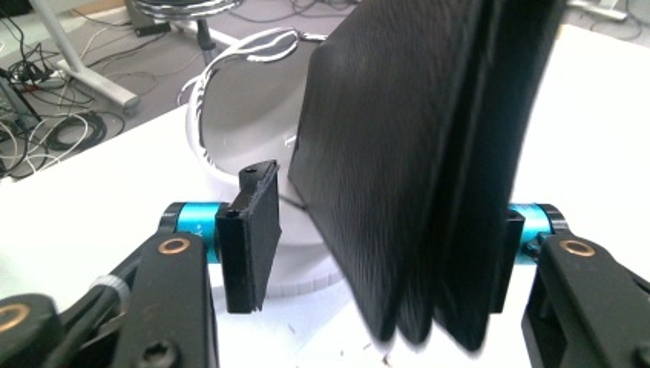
> Is the white dish seen at (238,129) or the surface at (54,78) the nearer one? Use a full sentence.
Comparing how far the white dish seen at (238,129) and the surface at (54,78) are from the camera, the nearer is the white dish seen at (238,129).
> Is the surface at (94,256) or the surface at (569,270) the nearer one? Use a full sentence.
Comparing how far the surface at (94,256) and the surface at (569,270) are from the camera, the nearer is the surface at (569,270).
> Is the surface at (180,178) or the surface at (26,45) the nearer one? Use a full sentence.
Comparing how far the surface at (180,178) and the surface at (26,45) are from the camera, the nearer is the surface at (180,178).
